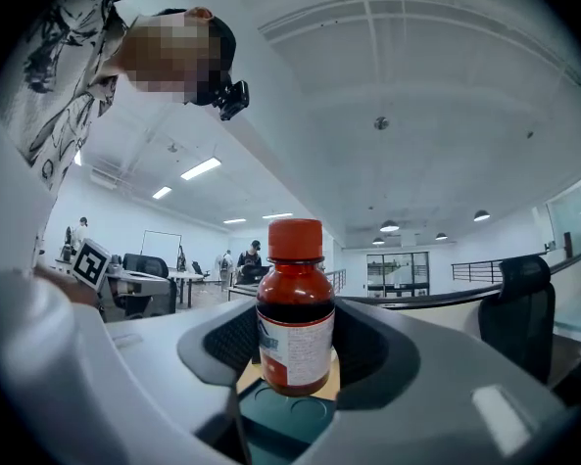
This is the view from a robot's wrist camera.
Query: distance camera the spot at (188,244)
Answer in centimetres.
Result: About 566.0 centimetres.
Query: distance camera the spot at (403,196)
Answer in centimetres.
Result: About 413.2 centimetres.
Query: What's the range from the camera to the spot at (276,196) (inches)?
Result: About 208.8 inches.
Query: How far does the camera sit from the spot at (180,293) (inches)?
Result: About 121.0 inches.
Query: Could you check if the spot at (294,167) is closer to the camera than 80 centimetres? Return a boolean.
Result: False
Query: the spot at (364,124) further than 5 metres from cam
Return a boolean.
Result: False
